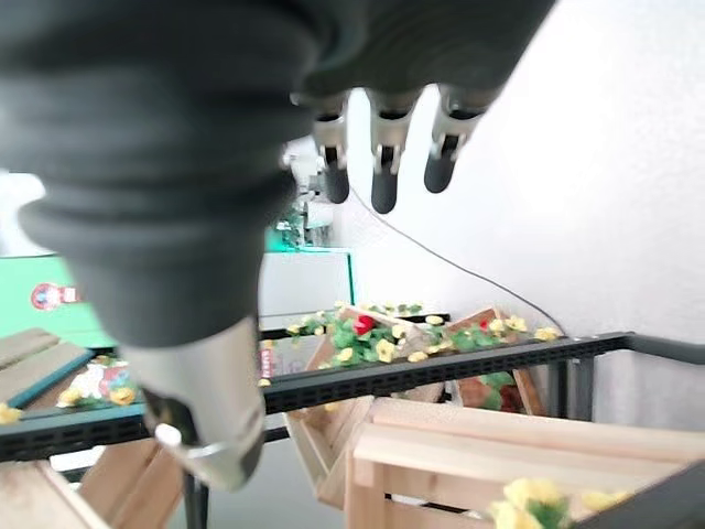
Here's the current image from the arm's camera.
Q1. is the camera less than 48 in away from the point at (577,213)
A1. Yes.

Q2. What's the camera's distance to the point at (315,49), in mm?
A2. Approx. 61 mm.

